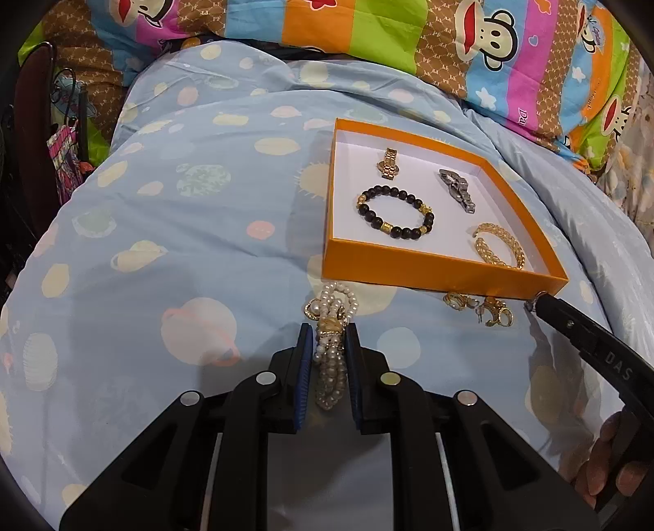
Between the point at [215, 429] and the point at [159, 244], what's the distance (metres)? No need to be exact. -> 0.14 m or so.
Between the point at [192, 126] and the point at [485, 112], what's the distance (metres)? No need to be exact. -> 0.65 m or so.
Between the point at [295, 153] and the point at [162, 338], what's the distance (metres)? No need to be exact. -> 0.21 m or so.
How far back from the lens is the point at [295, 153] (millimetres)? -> It's roughly 238 mm from the lens.
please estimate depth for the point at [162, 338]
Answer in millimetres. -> It's roughly 109 mm from the lens.
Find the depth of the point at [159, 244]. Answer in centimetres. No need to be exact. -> Its depth is about 15 cm.
